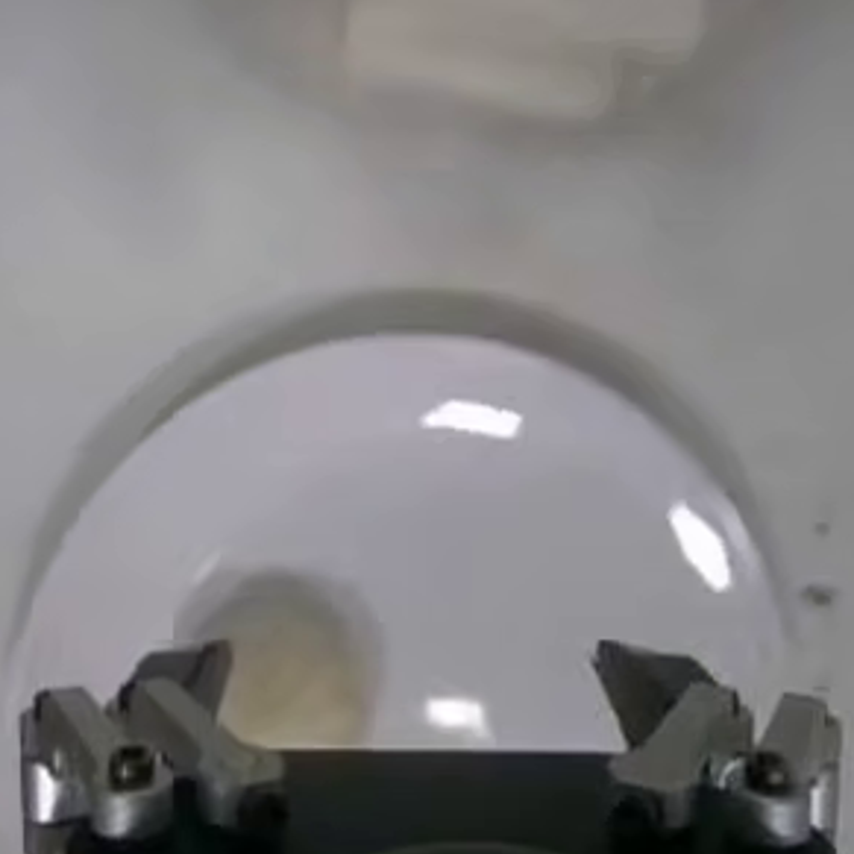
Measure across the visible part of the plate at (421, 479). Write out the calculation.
Real size ≈ 27.3 cm
Edge pixels: (67, 538), (756, 545)
Size in the image = √((756 - 67)² + (545 - 538)²) = 689 px
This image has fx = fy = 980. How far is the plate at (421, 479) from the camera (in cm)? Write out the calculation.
Distance from the camera = focal length · real size / size in the image = 980 · 27.3 / 689 = 38.8 cm
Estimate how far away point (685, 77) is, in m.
0.43
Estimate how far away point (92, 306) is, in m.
0.40
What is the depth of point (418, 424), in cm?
39.4
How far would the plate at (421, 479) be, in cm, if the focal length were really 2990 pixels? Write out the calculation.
Distance from the camera = focal length · real size / size in the image = 2990 · 27.3 / 689 = 118.5 cm
